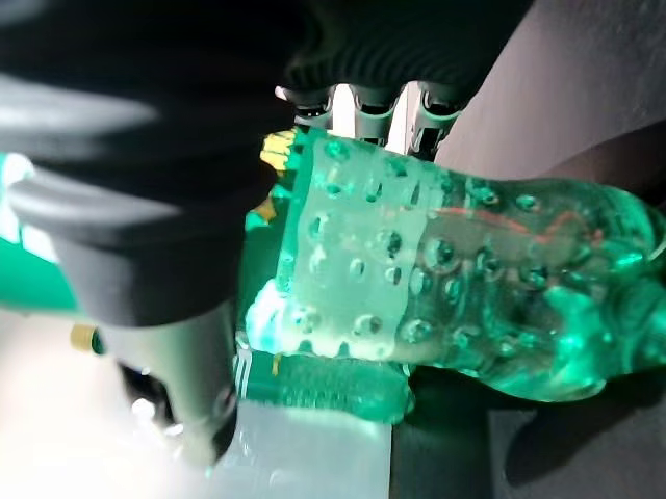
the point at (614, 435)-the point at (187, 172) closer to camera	The point at (187, 172)
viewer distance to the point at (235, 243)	6.8 centimeters
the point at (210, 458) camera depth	9.8 centimeters
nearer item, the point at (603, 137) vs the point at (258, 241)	The point at (258, 241)
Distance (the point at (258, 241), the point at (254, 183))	3.6 centimeters
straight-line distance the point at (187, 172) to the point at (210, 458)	8.6 centimeters
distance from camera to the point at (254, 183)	6.2 centimeters
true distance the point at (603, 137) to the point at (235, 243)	16.8 centimeters
